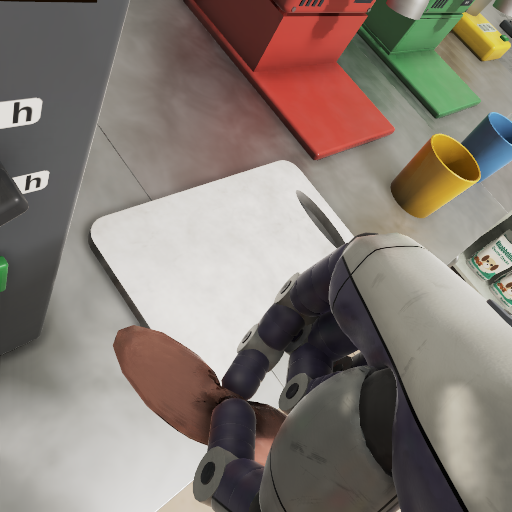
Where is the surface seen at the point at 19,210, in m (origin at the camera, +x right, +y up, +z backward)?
(-0.065, 0.012, -0.128)

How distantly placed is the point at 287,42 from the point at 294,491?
0.531m

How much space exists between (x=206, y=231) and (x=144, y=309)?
0.093m

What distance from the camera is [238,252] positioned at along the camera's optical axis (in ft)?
1.282

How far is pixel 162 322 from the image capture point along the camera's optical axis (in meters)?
0.325

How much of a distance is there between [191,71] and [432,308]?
1.571 feet

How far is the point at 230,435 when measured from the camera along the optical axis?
0.154m

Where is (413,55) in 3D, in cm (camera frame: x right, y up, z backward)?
(27.2, 34.6, -80.6)

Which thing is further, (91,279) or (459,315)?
(91,279)

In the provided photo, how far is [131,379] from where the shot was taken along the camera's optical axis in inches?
6.81

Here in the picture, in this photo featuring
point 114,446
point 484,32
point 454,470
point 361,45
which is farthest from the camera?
point 484,32

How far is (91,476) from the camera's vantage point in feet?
0.875

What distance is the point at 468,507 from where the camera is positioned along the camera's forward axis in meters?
0.068

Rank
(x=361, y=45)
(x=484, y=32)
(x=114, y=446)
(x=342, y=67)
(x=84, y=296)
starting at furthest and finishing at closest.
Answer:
(x=484, y=32) > (x=361, y=45) > (x=342, y=67) > (x=84, y=296) > (x=114, y=446)

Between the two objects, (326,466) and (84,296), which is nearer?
(326,466)

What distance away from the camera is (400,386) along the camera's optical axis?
3.52 inches

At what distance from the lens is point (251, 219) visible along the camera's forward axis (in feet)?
1.373

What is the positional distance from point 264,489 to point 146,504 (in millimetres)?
195

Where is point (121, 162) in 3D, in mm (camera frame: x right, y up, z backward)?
(-115, 80, -400)

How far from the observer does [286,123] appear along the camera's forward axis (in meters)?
0.533

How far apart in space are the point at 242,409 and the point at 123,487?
154mm

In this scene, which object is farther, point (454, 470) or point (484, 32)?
point (484, 32)
